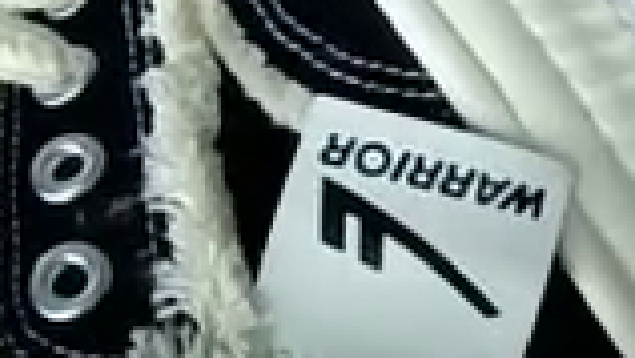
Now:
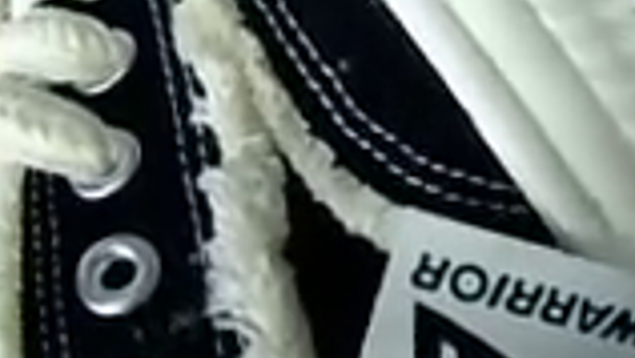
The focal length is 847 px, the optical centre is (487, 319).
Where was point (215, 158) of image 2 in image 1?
[157, 62]
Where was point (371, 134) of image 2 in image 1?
[299, 36]
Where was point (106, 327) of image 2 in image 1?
[53, 213]
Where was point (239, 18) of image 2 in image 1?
out of view
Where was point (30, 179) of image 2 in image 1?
out of view
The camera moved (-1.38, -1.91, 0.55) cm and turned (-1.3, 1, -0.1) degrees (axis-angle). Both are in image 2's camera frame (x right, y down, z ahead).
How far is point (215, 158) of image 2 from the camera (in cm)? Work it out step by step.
In image 1: (157, 62)
Lens distortion: too large to triangulate
Depth by eye: about 10.6 cm
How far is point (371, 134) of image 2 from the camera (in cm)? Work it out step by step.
In image 1: (299, 36)
Lens distortion: too large to triangulate
Depth by eye: about 10.8 cm
